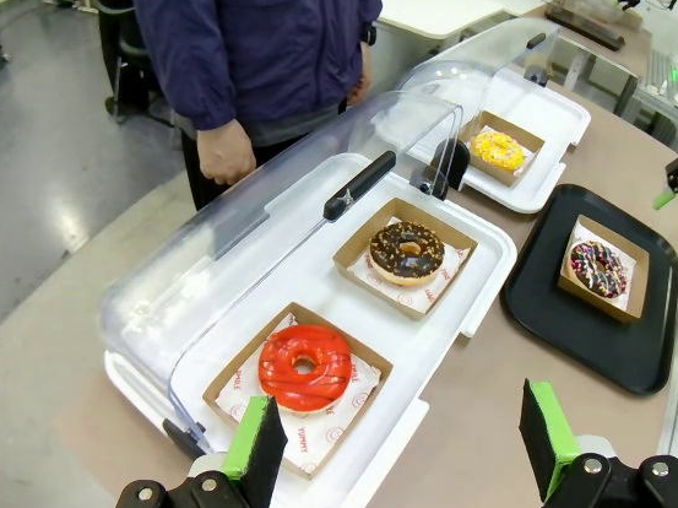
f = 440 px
Question: Which way should the camera pan to push the black tray located at column 630, row 354 out of the frame as quickly as possible: right or left?
Answer: left

Question: Does the left side of the frame lie nearer to the black tray located at column 630, row 354 than the right side does?
Answer: no

